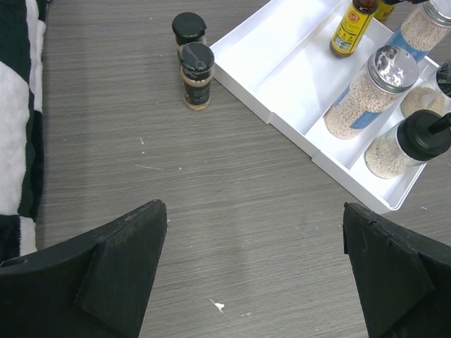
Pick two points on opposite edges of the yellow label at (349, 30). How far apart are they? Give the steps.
Actual size ≈ 3.8 cm
Edges: (339, 25), (361, 36)
Size in pixels = √((361 − 339)² + (36 − 25)²) = 25 px
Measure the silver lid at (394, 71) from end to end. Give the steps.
Actual size ≈ 5.6 cm
Edges: (376, 50), (409, 87)
Size in pixels = √((409 − 376)² + (87 − 50)²) = 50 px
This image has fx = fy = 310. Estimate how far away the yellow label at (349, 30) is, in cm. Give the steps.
Distance from the camera = focal length × actual size / size in pixels = 310 × 3.8 / 25 = 47.1 cm
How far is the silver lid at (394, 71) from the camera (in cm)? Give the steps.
Distance from the camera = focal length × actual size / size in pixels = 310 × 5.6 / 50 = 34.7 cm
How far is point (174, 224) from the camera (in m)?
0.400
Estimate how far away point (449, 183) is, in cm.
48.7
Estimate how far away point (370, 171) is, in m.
0.465
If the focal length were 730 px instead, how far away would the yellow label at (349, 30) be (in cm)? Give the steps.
Distance from the camera = focal length × actual size / size in pixels = 730 × 3.8 / 25 = 111.0 cm
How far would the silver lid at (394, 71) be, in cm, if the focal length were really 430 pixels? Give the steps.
Distance from the camera = focal length × actual size / size in pixels = 430 × 5.6 / 50 = 48.2 cm
